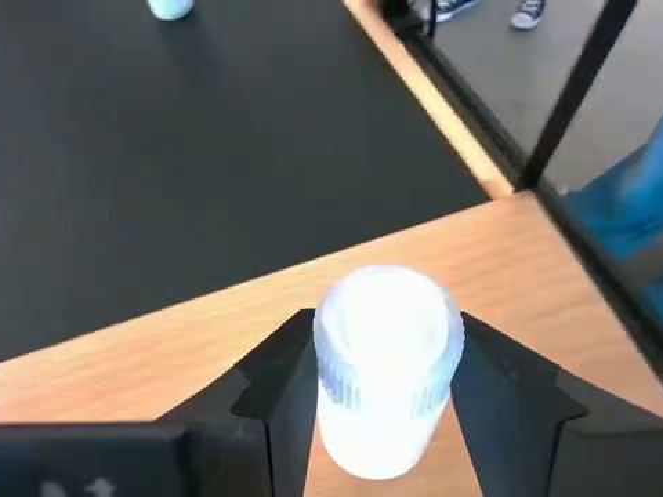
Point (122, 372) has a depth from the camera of 17.1 cm.
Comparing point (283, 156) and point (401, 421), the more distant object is point (283, 156).
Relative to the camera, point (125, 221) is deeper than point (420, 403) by 16.8 cm.
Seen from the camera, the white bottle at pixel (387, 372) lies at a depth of 8.7 cm.
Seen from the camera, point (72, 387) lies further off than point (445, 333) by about 8.0 cm.
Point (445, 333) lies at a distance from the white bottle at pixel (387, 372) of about 1.5 cm.
